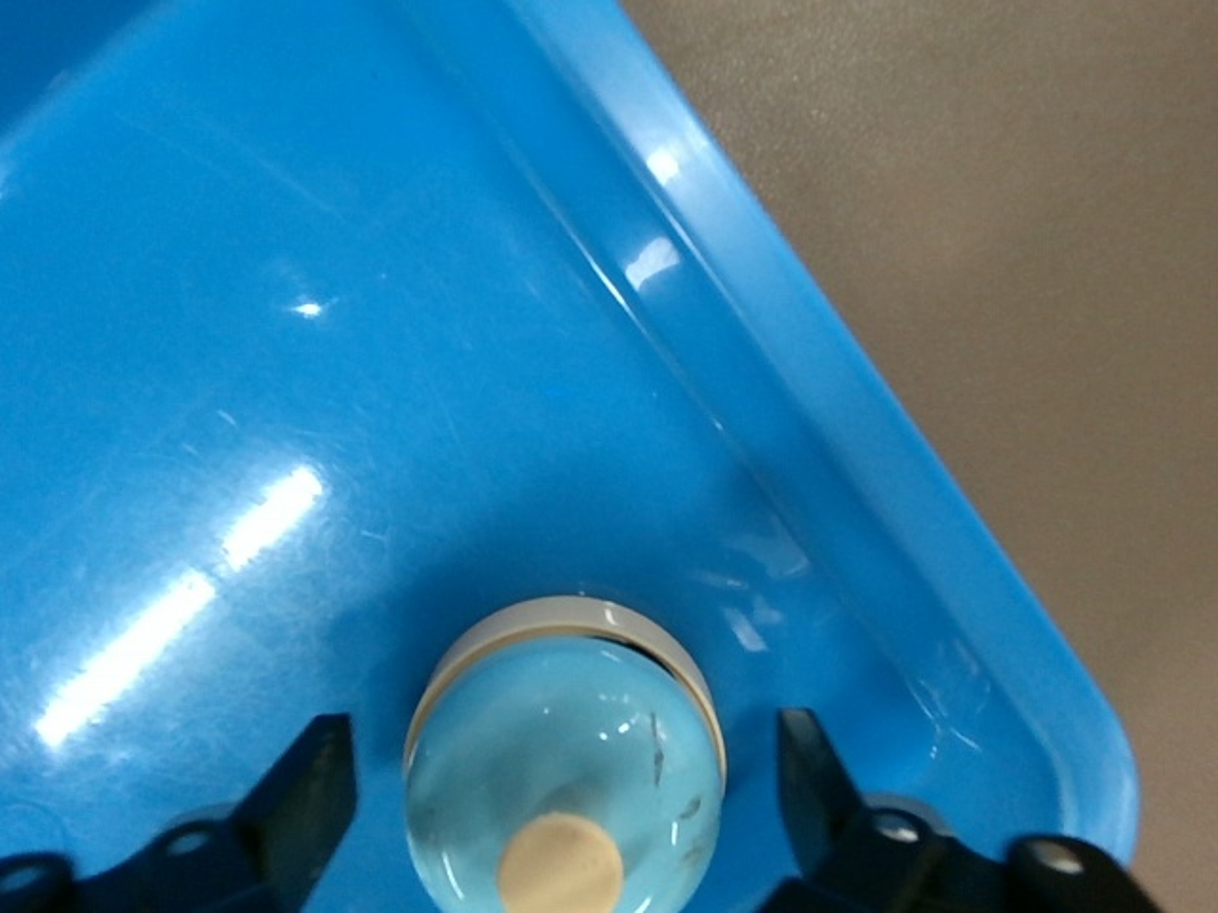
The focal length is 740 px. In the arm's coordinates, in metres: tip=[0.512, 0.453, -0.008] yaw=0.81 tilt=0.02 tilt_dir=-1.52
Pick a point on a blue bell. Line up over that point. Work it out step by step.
Blue bell: pixel (573, 731)
Where the gripper would land: (565, 727)
Error right in the picture ≈ 0.004 m
Error up in the picture ≈ 0.016 m
Picture right, in the arm's axes = (cos(yaw), sin(yaw)) = (cos(0.81), sin(0.81)) = (0.689, 0.724)
Picture up, in the arm's axes = (-sin(yaw), cos(yaw)) = (-0.724, 0.689)
Move = error right * picture right + error up * picture up = 0.004 * (0.689, 0.724) + 0.016 * (-0.724, 0.689) = (-0.009, 0.014) m
Goal = tip + move = (0.512, 0.453) + (-0.009, 0.014) = (0.503, 0.467) m
Length of the move = sqrt((-0.009)^2 + 0.014^2) = 0.017 m
Lined up already (within 0.02 m)? 0.017 < 0.02, so yes
